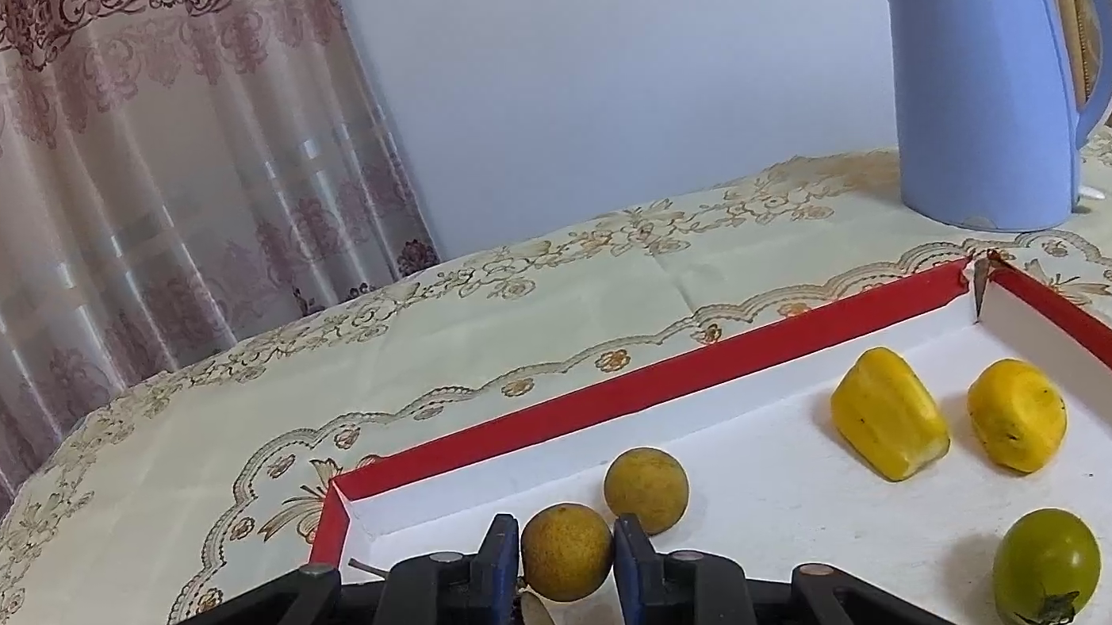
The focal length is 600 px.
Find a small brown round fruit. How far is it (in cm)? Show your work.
Position in the image: (566, 551)
Edge pixels: (566, 503), (566, 602)
Span in the image = 602 - 503 = 99 px
Real span ≈ 2.2 cm
Depth = focal length · real span / span in the image = 600 · 2.2 / 99 = 13.3 cm
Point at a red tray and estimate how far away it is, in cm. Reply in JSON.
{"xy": [569, 405], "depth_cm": 23.3}
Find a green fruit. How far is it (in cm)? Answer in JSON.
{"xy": [1047, 566], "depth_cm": 11.1}
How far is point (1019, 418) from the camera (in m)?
0.160
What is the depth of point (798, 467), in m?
0.206
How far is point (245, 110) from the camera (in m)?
0.872
